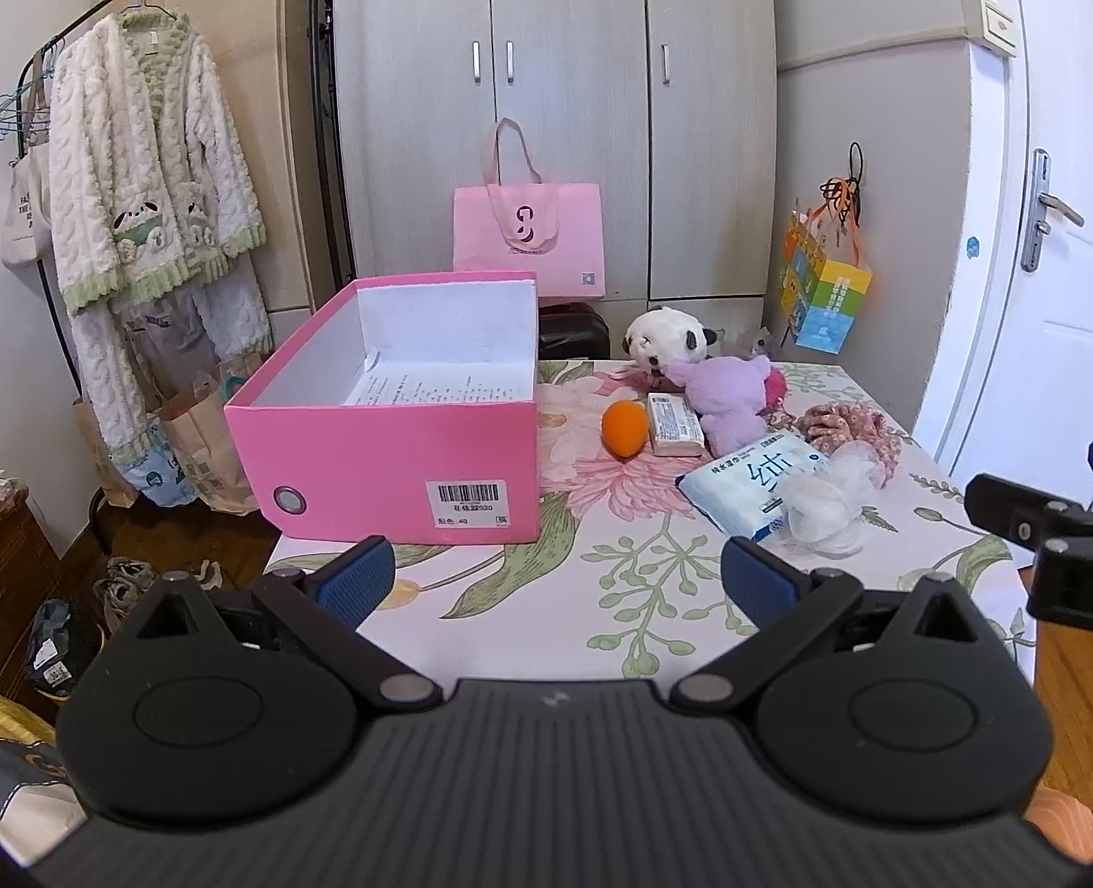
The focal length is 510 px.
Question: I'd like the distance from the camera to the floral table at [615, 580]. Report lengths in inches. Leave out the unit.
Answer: 12.0

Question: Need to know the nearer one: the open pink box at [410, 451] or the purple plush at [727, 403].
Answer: open pink box

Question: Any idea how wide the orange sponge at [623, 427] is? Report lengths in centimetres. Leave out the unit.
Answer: 3.9

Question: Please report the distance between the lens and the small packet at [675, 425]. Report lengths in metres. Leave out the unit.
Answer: 0.421

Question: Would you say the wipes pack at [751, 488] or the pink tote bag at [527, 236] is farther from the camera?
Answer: pink tote bag

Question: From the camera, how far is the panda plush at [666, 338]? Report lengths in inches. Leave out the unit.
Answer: 18.0

